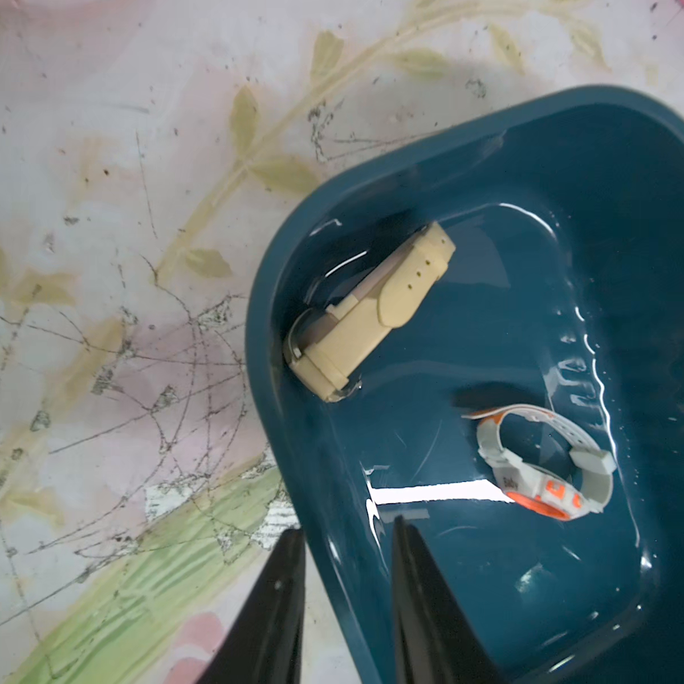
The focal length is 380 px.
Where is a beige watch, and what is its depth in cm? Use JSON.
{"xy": [366, 308], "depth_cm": 13.5}
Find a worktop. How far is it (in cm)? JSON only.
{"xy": [47, 178], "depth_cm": 15.2}
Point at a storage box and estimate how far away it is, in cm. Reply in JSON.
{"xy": [668, 265], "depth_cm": 14.6}
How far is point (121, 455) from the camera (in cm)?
16.1
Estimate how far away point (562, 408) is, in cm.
18.3
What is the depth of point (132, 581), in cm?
16.3
